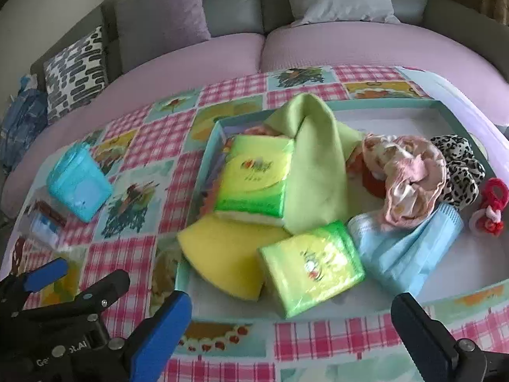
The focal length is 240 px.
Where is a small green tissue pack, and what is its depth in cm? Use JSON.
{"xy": [311, 262], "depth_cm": 14.6}
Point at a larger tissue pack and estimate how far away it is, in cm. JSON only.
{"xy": [256, 178], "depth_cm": 15.7}
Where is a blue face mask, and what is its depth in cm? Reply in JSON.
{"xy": [406, 250], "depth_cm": 15.6}
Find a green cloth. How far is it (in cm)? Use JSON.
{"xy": [316, 154], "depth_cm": 19.4}
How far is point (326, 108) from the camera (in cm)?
20.1
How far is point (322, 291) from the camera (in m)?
0.145
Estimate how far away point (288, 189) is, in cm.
17.5
